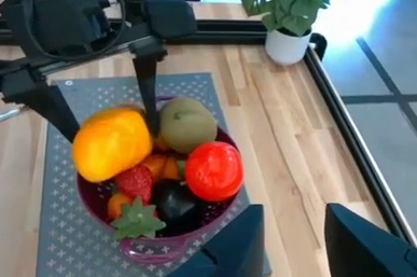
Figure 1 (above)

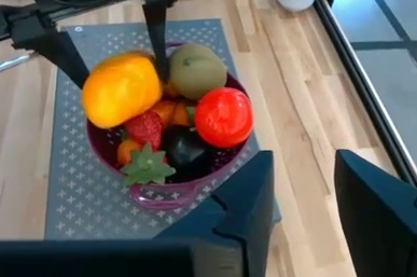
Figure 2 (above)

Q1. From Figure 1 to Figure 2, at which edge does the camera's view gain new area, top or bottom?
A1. bottom

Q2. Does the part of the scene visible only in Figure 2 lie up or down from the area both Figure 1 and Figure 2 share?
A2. down

